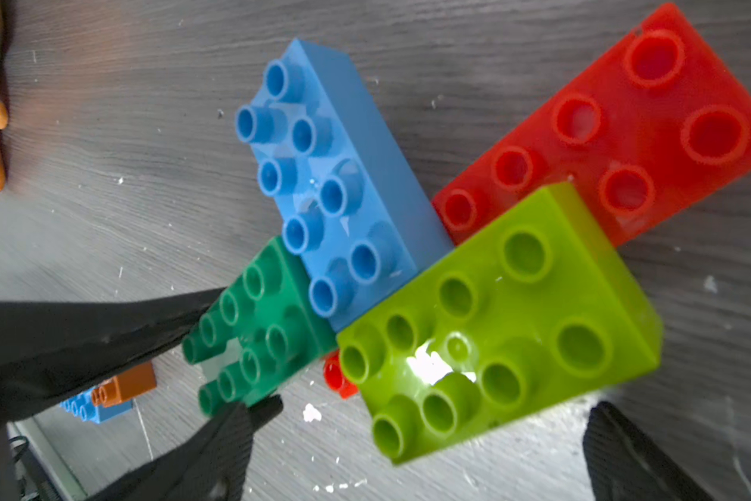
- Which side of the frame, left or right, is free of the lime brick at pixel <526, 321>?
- left
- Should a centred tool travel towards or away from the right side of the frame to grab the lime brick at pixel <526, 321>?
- towards
